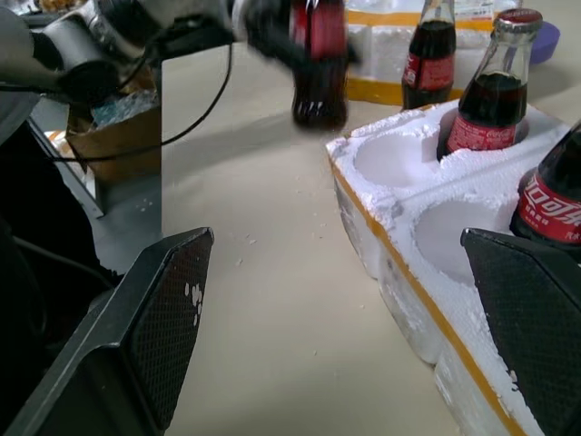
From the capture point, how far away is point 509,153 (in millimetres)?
269

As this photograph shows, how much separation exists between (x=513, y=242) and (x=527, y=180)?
217mm

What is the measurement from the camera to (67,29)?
34.4cm

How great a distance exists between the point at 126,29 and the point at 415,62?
0.297 meters

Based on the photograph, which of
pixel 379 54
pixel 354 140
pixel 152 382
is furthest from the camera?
pixel 379 54

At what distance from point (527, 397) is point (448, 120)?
28.6 cm

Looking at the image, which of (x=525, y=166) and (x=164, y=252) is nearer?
(x=164, y=252)

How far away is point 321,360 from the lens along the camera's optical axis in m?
0.280

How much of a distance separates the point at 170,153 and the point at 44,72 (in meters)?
0.183

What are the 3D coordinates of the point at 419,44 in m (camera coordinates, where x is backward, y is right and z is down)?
(-0.368, 0.139, -0.180)

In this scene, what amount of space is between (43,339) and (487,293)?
388 millimetres

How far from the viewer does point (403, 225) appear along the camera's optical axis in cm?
24.1

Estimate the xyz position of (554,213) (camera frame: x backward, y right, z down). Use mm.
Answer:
(-219, 167, -2)

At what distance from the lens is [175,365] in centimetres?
7.1

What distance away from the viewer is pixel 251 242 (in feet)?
1.221

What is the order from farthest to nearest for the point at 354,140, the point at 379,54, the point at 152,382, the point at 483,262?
the point at 379,54 → the point at 354,140 → the point at 483,262 → the point at 152,382

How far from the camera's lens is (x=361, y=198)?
0.852ft

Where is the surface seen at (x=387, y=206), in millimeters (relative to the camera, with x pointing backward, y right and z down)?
(-247, 70, -7)

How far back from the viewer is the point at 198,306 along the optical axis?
0.084 meters

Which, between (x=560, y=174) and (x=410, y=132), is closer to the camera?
(x=560, y=174)

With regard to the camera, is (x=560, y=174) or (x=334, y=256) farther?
(x=334, y=256)

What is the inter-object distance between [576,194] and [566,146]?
0.029 m

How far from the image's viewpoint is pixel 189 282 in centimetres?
8.0
